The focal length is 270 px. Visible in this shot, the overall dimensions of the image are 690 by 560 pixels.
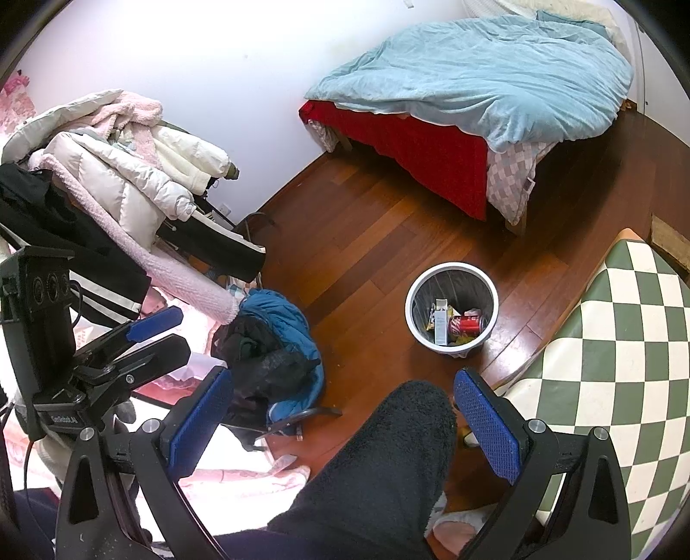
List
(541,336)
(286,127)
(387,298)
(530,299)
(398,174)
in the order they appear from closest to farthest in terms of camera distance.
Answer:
(541,336)
(530,299)
(387,298)
(398,174)
(286,127)

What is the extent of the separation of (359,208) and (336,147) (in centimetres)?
73.5

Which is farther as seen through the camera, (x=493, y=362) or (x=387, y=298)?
(x=387, y=298)

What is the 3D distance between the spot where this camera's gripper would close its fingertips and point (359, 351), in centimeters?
89.3

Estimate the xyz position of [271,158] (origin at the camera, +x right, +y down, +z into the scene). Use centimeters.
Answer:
(-49.5, -93.6, 165.4)

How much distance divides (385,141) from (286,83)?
2.971 ft

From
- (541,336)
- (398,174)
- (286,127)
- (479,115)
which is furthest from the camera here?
(286,127)

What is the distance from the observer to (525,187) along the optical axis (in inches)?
23.39

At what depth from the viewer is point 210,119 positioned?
126.9cm

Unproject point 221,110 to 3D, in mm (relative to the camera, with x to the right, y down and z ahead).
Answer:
(-768, -1153, 1262)

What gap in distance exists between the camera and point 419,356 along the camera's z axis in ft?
2.887

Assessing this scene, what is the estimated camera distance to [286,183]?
5.987 ft

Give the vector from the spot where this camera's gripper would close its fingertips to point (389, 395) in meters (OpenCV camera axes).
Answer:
(0.085, 0.151, 0.328)

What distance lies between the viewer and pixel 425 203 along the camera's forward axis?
118.7cm

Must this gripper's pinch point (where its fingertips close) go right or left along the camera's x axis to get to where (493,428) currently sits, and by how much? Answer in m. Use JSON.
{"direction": "right", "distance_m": 0.051}

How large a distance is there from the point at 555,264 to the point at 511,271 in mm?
192

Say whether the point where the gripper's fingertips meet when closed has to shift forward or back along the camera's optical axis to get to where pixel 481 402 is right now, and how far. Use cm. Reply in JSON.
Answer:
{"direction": "back", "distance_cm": 4.5}

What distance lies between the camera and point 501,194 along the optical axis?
69.2 cm

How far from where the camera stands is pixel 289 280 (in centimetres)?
138.5

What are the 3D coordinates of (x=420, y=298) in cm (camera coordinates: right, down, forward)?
(21.9, 1.8, 72.8)

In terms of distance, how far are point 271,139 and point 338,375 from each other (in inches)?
61.00

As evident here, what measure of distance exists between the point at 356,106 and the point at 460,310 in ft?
3.378

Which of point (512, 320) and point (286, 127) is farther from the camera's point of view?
point (286, 127)

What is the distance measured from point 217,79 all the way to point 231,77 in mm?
95

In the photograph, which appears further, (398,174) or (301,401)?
(398,174)

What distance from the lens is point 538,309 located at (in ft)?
2.395

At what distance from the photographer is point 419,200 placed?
1.219 metres
